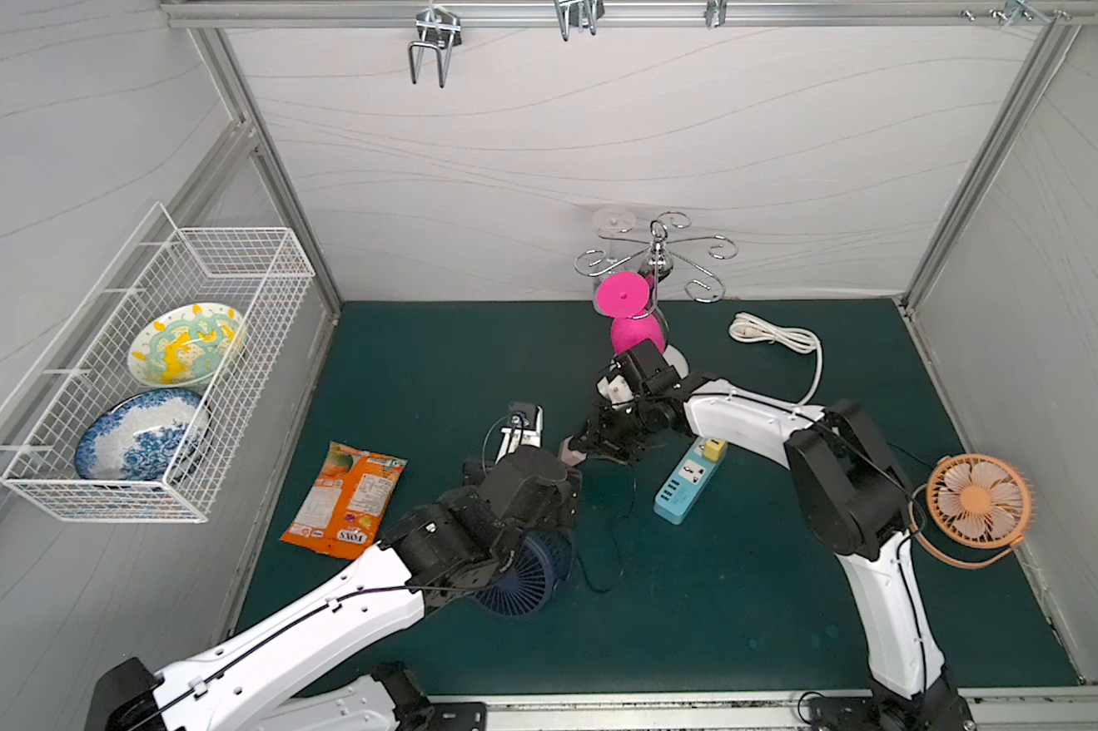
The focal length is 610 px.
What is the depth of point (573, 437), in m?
0.955
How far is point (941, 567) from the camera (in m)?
0.881
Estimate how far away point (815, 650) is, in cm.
82.0
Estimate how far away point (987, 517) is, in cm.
85.6
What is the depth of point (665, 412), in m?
0.767
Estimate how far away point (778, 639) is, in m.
0.827
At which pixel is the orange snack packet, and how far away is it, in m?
(350, 495), 0.935 m
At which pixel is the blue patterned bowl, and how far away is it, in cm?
(146, 435), 64.2 cm
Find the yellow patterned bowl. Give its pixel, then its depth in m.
(184, 346), 0.716 m
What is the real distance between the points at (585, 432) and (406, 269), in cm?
54.9
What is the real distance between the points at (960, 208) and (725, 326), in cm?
45.7
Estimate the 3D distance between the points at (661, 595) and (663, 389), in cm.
30.8
